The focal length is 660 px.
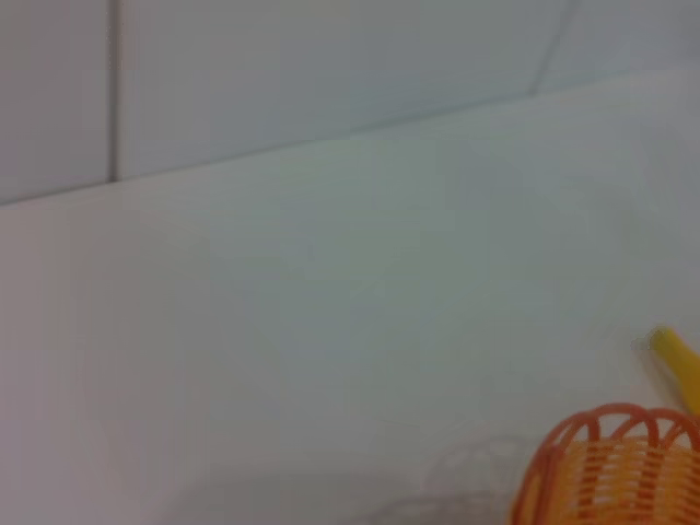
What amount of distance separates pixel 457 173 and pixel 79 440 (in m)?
0.31

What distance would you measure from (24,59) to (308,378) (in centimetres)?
18.9

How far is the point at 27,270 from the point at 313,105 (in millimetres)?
195

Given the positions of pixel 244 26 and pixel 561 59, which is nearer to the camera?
pixel 244 26

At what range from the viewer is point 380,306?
359mm

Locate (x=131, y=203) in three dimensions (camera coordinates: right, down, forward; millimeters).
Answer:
(-116, -34, 368)

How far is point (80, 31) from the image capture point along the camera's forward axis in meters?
0.30

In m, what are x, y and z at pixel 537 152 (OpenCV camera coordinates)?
(0.153, -0.089, 0.527)

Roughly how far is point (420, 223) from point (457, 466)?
171 millimetres

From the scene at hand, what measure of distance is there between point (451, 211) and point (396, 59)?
106 millimetres

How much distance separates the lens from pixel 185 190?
38.7 cm

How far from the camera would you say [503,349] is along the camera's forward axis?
0.36 meters

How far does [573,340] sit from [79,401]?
25.8 centimetres

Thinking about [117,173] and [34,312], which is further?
[117,173]

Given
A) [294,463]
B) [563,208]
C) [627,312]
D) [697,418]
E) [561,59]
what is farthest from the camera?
[561,59]

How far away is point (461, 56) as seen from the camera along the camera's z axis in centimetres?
47.8

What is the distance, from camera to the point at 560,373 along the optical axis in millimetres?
354

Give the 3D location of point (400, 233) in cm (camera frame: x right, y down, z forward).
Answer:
(3.6, -2.0, 41.0)

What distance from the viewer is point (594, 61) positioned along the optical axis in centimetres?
60.4

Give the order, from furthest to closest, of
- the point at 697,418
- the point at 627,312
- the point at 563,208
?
the point at 563,208
the point at 627,312
the point at 697,418

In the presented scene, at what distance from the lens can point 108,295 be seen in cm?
32.0

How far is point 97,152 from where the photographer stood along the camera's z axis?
0.35 m
